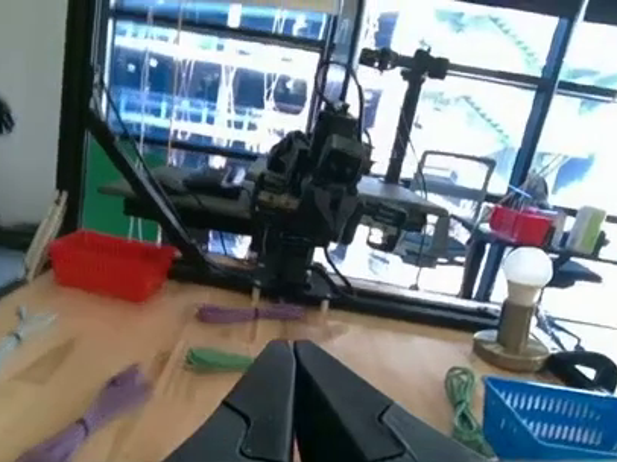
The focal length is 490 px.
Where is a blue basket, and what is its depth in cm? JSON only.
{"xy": [550, 423], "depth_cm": 48.2}
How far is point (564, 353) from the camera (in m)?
0.659
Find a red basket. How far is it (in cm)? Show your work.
Pixel: (108, 265)
Endpoints: (50, 254), (165, 276)
Apparent size = sqrt((165 - 50)^2 + (276 - 254)^2) = 117 px
True size ≈ 15.7 cm
Depth = focal length * true size / apparent size = 490 * 15.7 / 117 = 65.8 cm
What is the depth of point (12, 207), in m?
3.493
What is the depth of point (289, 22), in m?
3.420
